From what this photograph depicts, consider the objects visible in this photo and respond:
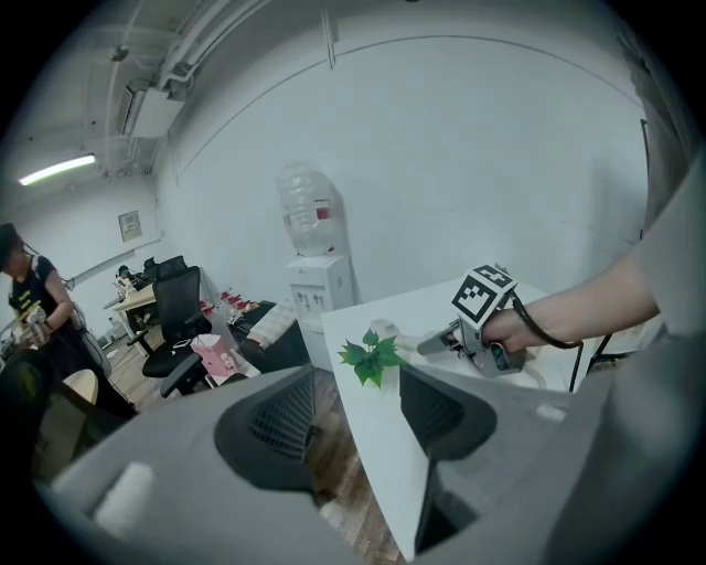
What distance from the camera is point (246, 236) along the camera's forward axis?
4.316ft

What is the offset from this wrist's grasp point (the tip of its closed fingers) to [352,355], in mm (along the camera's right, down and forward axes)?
(-13, 76, 175)

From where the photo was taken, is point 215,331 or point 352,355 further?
point 215,331

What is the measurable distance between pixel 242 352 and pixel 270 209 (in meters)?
1.069

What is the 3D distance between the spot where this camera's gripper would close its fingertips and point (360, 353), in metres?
0.192

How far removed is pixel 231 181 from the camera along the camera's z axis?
44.66 inches

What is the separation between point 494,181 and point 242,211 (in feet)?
5.841

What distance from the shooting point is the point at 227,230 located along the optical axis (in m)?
1.385

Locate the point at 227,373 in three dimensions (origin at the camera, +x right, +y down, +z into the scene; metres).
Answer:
(-0.751, 0.529, 0.770)

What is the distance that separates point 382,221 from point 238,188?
1255 millimetres

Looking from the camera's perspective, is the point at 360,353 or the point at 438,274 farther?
the point at 438,274

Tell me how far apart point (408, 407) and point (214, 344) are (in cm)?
107.8

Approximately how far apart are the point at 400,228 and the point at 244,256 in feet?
4.722

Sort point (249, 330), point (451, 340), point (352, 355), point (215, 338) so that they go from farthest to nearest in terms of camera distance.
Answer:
point (249, 330) > point (215, 338) > point (352, 355) > point (451, 340)

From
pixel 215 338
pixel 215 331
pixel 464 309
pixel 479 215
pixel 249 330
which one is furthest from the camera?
pixel 215 331

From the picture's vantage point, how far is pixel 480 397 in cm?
4.2

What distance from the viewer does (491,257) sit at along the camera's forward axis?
744mm

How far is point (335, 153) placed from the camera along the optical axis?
0.803m

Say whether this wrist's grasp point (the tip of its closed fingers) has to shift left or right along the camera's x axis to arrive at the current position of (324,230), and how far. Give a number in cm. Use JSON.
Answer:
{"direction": "left", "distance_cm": 16.8}

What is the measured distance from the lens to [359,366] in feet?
0.868

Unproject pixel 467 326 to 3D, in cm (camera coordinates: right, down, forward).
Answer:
(16.8, 6.4, 22.0)

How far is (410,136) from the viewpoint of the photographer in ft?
2.117

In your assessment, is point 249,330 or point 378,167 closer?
point 378,167

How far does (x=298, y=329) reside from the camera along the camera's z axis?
1092 mm

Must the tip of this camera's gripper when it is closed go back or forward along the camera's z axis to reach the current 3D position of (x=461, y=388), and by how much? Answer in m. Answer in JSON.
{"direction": "back", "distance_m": 0.059}

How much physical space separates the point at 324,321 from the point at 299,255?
556mm

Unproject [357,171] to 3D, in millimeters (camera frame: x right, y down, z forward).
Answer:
(14, -615, 811)
